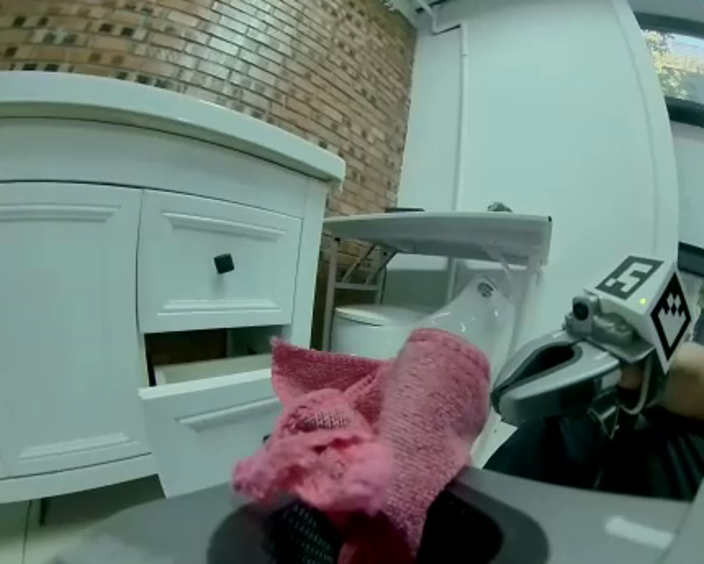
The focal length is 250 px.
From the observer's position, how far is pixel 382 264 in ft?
4.01

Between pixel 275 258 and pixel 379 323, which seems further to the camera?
pixel 379 323

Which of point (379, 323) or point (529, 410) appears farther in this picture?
point (379, 323)

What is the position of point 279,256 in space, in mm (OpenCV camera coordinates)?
(-144, -52, 488)

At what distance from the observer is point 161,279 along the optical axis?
34.0cm

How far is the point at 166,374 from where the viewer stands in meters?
0.35

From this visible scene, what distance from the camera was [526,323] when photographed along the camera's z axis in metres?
0.55

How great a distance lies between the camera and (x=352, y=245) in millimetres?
1282

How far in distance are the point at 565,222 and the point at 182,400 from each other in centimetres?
134.7

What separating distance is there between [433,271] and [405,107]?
1100mm

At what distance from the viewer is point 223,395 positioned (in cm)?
22.4

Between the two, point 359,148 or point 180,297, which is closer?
point 180,297

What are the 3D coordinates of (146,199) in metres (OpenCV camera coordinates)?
(-0.306, -0.136, 0.315)

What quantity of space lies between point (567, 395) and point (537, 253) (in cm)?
54.2

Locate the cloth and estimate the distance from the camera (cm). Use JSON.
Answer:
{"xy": [380, 432], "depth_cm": 6.6}

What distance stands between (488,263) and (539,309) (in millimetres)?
307

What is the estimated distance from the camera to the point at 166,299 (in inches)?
13.69

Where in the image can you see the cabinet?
(30, 332)

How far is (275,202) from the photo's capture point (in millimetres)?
470
